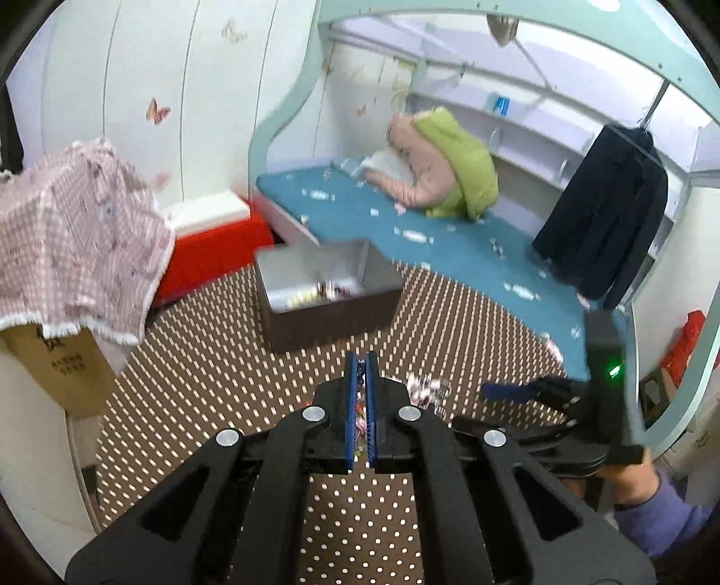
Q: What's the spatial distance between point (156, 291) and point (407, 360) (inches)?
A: 46 inches.
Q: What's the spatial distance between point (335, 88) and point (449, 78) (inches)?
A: 32 inches.
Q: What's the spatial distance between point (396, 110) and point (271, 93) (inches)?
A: 38 inches.
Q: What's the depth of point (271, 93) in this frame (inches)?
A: 43 inches.
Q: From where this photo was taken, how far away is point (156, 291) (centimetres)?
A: 98 centimetres.
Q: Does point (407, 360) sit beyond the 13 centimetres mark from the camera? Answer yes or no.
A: Yes.
